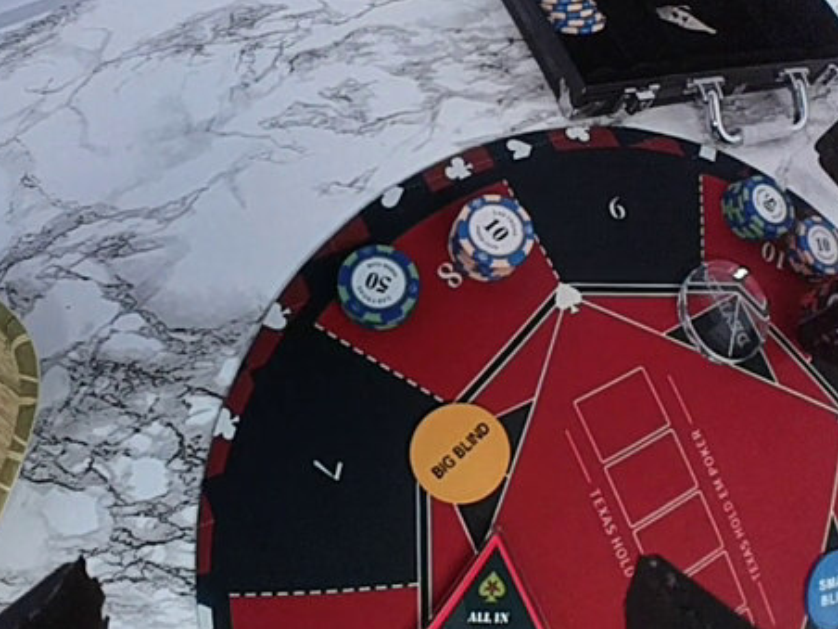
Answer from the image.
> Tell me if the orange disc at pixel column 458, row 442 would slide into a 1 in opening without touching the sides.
Nope.
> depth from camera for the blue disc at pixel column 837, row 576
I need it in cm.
Approximately 25.8 cm.
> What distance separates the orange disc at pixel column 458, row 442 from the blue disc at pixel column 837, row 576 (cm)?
Approximately 24.7 cm.
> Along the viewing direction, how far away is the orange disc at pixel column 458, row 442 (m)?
Approximately 0.290 m.
